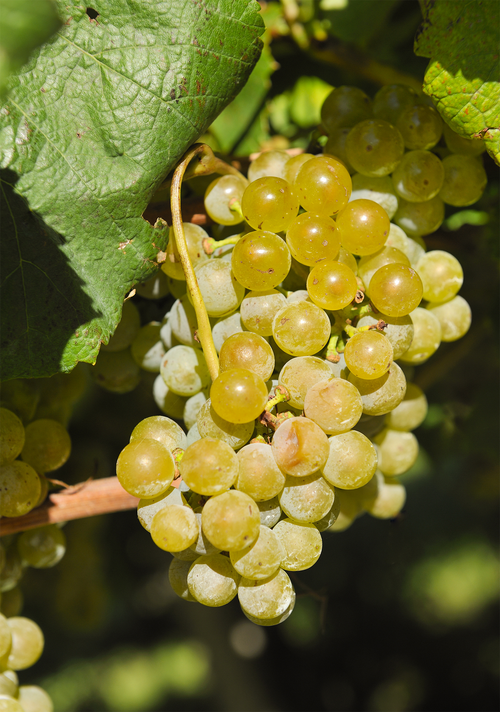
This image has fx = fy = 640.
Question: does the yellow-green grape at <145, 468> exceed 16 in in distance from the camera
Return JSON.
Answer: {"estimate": false}

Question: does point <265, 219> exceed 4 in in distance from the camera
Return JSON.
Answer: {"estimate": true}

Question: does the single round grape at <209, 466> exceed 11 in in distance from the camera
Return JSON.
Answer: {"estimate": false}

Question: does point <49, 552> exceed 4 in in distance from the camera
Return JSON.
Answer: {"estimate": true}

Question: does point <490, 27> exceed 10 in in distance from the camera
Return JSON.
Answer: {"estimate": false}

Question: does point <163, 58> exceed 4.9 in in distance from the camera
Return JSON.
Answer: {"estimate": true}

